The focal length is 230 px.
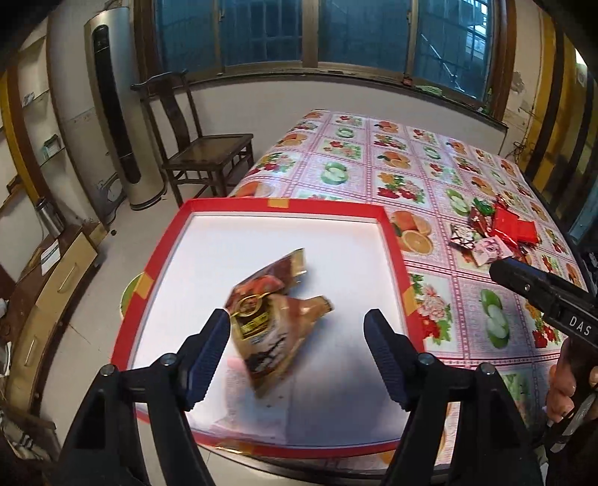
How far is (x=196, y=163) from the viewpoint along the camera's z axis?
1.044 meters

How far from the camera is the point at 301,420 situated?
0.141m

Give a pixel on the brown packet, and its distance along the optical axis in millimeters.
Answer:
(272, 321), 152 millimeters

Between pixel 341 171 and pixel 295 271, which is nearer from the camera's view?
pixel 295 271

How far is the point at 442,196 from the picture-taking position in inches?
14.30

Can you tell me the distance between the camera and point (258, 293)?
6.42 inches

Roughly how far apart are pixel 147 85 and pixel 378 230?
1294 millimetres

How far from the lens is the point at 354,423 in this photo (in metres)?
0.138

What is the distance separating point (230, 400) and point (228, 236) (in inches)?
7.36

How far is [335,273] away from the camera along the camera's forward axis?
0.772 feet

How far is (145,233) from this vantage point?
54.98 inches

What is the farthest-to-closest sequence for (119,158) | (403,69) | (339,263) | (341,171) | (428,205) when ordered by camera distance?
(119,158), (403,69), (341,171), (428,205), (339,263)

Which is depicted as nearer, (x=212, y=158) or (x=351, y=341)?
(x=351, y=341)

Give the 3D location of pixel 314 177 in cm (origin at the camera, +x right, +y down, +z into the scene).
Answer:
(2.9, -12.5, 37.7)

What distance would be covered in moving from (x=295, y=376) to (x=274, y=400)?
0.030 meters

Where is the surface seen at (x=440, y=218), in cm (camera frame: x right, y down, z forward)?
(23.4, -5.3, 32.1)

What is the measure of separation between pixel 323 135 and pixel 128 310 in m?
0.542

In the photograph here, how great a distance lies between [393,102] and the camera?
1085mm

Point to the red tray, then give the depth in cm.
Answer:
(392,239), 24.1 cm
